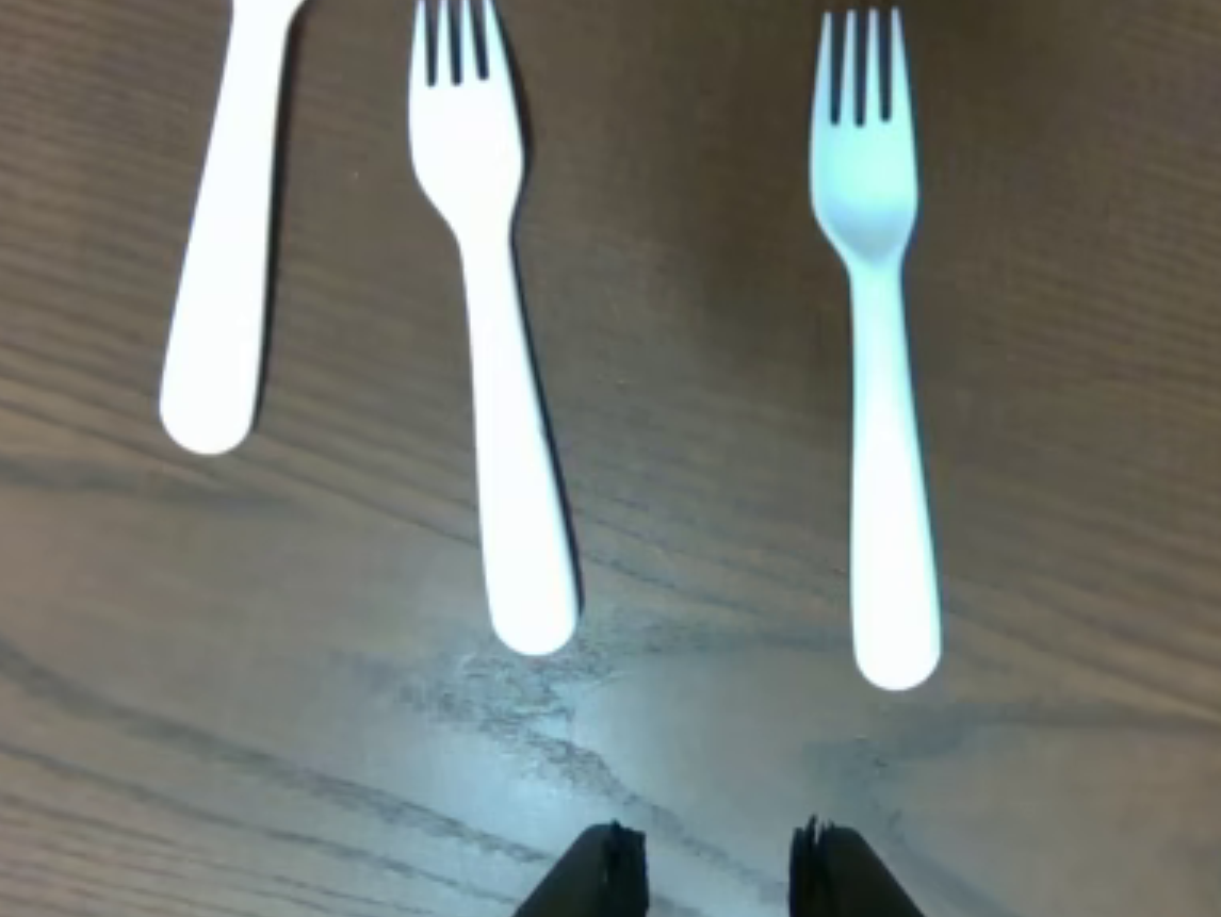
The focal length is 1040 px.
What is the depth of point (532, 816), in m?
0.27
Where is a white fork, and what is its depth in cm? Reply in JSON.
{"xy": [883, 353], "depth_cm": 25.5}
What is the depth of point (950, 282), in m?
0.26
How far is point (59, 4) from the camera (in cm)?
24.3
